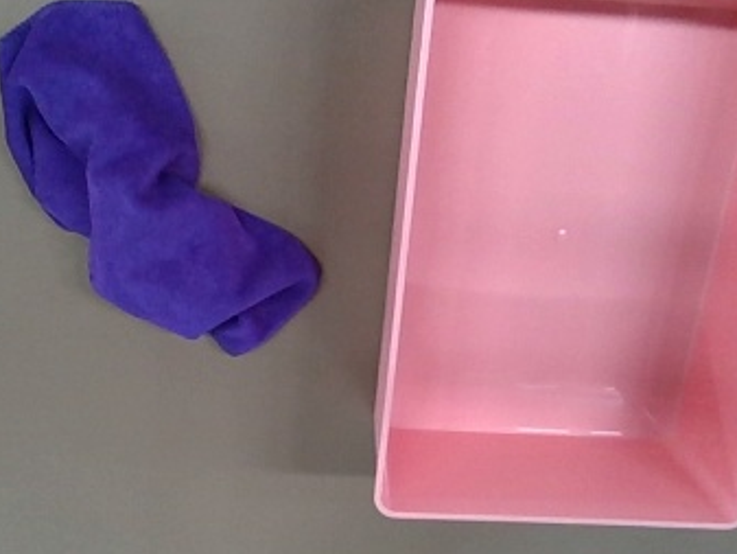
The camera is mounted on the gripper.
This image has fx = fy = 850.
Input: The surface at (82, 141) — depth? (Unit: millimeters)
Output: 500 millimeters
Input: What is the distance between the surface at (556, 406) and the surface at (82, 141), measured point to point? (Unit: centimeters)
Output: 37.2 centimeters
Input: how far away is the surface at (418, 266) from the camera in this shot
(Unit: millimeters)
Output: 575 millimeters
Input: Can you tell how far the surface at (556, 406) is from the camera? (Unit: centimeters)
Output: 61.7 centimeters
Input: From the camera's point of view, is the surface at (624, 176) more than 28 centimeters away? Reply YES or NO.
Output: YES
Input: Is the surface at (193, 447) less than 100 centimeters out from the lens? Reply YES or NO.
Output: YES
